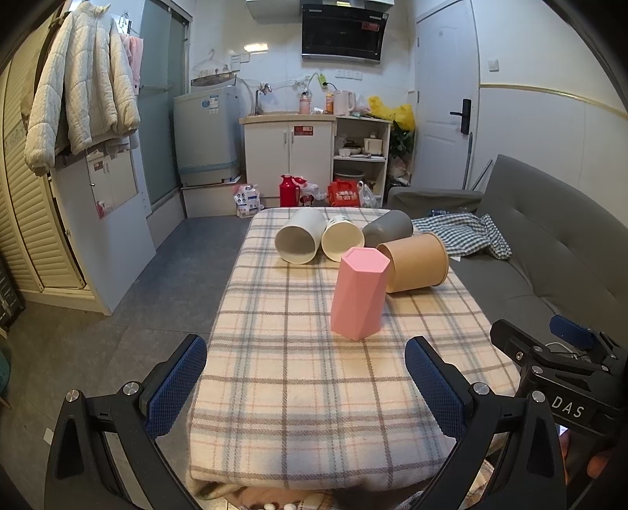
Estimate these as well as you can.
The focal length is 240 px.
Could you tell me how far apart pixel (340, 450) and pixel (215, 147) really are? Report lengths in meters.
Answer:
Straight line: 1.943 m.
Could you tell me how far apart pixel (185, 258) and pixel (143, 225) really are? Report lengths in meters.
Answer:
Straight line: 0.359 m.
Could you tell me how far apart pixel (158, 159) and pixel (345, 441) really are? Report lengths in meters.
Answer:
Straight line: 1.910 m.
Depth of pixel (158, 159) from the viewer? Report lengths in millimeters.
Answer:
I'd say 1401 mm.
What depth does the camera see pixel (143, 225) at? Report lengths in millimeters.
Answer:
I'd estimate 1254 mm.
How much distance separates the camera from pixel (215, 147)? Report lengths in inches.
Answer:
Somewhere near 63.1 in.
